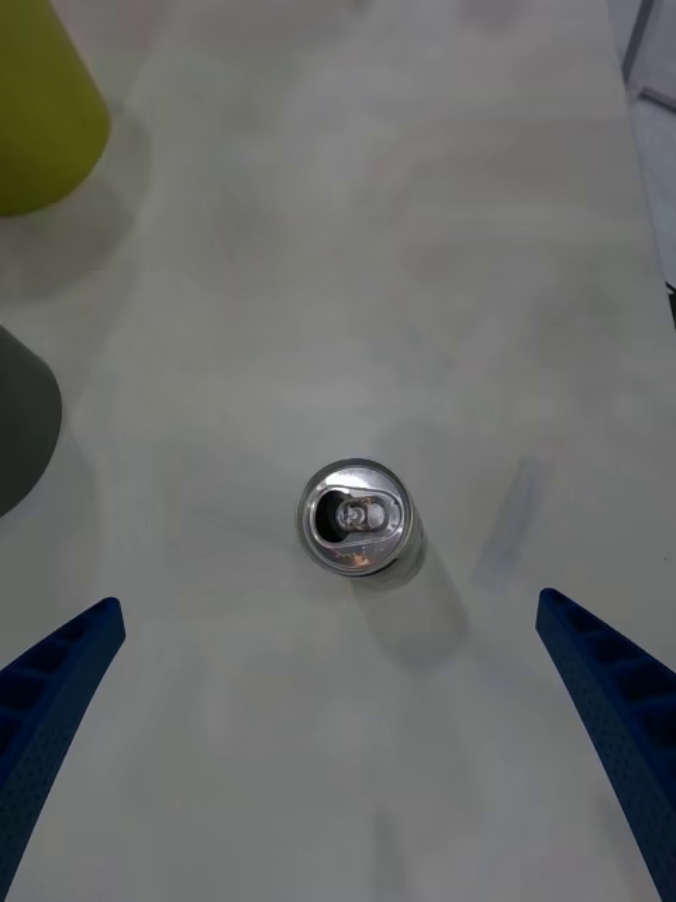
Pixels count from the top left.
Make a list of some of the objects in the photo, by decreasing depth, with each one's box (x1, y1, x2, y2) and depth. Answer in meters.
yellow-green cup: [0, 0, 110, 216], 0.440 m
silver soda can: [296, 458, 425, 588], 0.240 m

